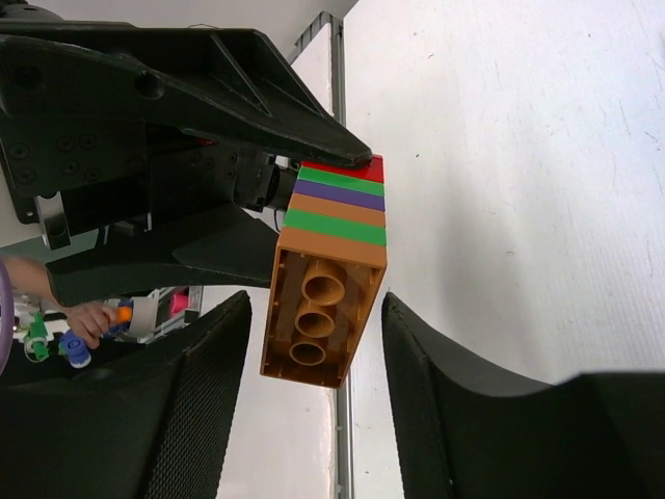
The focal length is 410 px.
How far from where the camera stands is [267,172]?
52.0 centimetres

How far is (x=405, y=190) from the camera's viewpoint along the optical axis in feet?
1.435

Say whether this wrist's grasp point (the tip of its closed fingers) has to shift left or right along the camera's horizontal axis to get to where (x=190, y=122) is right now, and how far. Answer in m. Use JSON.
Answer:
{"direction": "left", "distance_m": 0.044}

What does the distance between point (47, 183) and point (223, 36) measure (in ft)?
0.299

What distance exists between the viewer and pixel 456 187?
38.0 centimetres

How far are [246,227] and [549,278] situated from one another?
0.218 meters

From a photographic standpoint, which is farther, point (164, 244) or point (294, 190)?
point (164, 244)

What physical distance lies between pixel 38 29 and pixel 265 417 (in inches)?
21.36

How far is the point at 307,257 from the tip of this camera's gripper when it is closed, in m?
0.032

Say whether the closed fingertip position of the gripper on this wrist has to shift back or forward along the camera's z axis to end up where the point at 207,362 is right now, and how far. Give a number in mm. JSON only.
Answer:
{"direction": "back", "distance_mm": 52}

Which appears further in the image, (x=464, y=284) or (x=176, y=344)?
(x=464, y=284)

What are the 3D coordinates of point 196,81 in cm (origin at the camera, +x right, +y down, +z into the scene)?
(-5.4, -6.9, 16.1)

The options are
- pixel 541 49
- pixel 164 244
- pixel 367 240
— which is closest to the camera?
pixel 367 240

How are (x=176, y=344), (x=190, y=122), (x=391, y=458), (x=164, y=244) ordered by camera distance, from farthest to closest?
(x=391, y=458) > (x=164, y=244) > (x=190, y=122) > (x=176, y=344)

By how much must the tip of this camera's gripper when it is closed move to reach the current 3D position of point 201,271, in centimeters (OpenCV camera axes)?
(-5.6, -0.9, 4.1)

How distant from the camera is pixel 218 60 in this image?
0.165 m

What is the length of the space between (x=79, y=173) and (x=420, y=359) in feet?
0.498

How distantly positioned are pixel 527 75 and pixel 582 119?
2.81 inches

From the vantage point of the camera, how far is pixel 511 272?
318mm

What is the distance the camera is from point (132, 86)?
133 mm

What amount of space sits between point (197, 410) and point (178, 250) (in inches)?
4.70

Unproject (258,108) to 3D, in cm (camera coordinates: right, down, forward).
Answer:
(-2.9, -5.7, 15.8)

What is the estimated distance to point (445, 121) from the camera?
410 mm

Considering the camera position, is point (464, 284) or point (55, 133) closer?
point (55, 133)

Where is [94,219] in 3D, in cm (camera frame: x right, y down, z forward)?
(-11.1, -1.7, 18.8)

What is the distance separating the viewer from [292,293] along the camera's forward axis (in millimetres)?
131

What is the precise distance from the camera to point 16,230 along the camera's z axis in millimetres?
172
